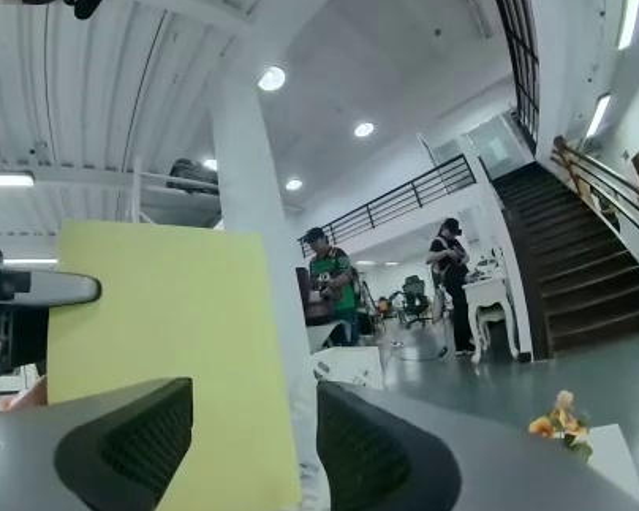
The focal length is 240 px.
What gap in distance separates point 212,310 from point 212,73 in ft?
6.24

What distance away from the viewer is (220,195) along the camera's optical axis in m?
1.19

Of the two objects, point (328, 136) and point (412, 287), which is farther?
point (328, 136)

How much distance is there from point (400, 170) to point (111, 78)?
23.202 ft

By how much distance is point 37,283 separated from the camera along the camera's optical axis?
0.350ft

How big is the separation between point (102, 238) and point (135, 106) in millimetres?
2061

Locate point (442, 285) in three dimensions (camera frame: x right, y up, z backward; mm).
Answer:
(1473, -344, -2839)

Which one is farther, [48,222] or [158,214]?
[48,222]

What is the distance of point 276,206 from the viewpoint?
1202mm

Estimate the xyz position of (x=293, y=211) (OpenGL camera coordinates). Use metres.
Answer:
(-0.920, 1.631, -8.698)

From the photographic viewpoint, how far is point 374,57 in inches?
179.51

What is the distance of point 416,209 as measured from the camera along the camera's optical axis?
20.986 ft

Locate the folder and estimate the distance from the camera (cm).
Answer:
(165, 359), 17.6 cm

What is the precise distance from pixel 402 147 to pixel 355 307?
6311mm

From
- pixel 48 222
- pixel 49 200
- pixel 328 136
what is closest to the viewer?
pixel 49 200

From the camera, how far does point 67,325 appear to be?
129 mm

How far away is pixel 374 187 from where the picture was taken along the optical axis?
7323 mm

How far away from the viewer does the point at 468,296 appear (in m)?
2.32
